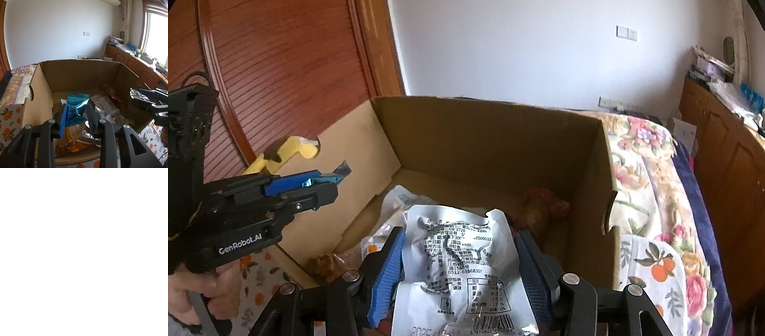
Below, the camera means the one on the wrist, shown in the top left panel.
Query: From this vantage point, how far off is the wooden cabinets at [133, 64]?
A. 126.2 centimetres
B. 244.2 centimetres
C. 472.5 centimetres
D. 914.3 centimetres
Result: A
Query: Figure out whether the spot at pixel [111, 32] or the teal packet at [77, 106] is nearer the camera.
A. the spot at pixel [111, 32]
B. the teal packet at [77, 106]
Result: B
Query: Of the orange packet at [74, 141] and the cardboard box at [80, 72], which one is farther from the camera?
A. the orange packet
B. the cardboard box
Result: B
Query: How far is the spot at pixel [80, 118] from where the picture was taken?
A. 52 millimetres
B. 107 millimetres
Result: B
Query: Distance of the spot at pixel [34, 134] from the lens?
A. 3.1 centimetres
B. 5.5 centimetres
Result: B
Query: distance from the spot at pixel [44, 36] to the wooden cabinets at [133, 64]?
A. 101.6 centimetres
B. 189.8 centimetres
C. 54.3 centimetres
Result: B
